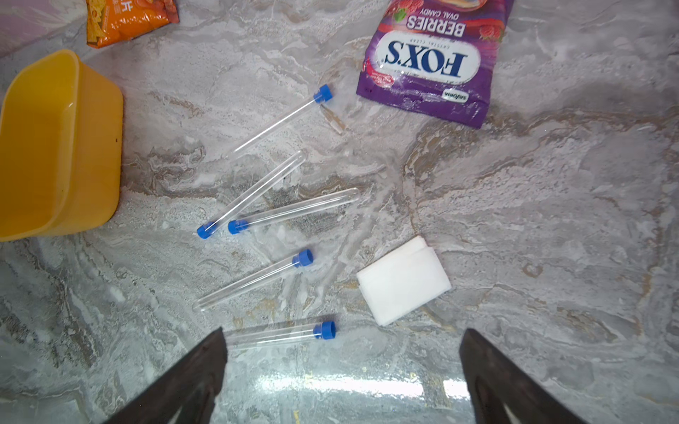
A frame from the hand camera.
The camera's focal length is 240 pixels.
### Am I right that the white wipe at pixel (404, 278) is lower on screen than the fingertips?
No

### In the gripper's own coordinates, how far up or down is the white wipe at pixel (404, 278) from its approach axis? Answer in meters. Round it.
0.07 meters down

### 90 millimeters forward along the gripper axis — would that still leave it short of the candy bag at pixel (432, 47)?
Yes

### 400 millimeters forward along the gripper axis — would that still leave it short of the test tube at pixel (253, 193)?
No

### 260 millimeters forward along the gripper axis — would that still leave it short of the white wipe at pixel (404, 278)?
No

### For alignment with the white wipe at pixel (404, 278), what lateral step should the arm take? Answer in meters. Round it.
0.06 meters right

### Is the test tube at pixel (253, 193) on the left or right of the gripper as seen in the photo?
Left

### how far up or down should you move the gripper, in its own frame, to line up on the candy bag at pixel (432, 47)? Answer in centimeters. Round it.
11 centimeters up

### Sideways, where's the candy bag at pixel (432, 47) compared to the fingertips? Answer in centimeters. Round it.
9 centimeters right

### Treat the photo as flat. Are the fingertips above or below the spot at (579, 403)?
Above

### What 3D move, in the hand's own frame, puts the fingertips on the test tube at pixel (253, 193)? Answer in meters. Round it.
0.11 meters left, 0.03 meters down, 0.21 meters forward

